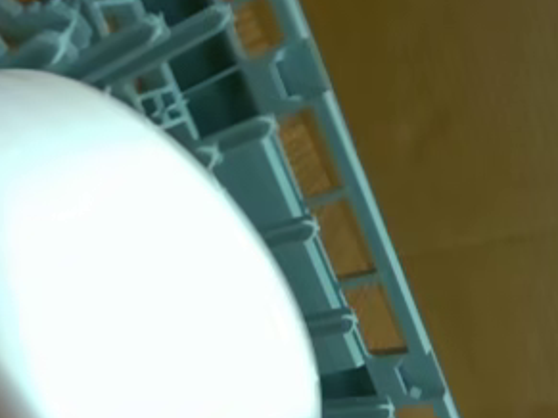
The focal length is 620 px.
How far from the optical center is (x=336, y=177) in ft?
1.132

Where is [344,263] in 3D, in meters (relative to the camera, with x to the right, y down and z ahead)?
(0.039, 0.033, 0.372)

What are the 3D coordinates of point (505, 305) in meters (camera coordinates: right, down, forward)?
(0.193, 0.083, 0.532)

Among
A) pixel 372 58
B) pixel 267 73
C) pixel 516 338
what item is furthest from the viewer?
pixel 516 338

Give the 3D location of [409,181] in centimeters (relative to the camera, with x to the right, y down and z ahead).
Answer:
(10.7, -2.2, 51.8)

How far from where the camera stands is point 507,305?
1.747ft

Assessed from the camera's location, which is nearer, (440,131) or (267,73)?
(267,73)

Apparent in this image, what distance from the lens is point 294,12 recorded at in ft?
1.085

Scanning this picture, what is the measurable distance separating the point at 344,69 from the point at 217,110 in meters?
0.170

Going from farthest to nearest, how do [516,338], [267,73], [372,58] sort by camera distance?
[516,338] → [372,58] → [267,73]

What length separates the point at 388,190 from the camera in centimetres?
52.8

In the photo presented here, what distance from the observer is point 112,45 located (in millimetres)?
245

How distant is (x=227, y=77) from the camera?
0.355m

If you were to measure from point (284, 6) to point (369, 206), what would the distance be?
0.114m

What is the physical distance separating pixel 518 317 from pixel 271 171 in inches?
11.86

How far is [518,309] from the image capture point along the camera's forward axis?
52.8 centimetres

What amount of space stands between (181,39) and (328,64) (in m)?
0.231

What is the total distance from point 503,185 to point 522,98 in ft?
0.224

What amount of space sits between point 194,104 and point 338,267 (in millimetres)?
128

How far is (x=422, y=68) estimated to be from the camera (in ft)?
1.560

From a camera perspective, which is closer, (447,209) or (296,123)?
(296,123)

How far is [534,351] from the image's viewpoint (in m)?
0.540
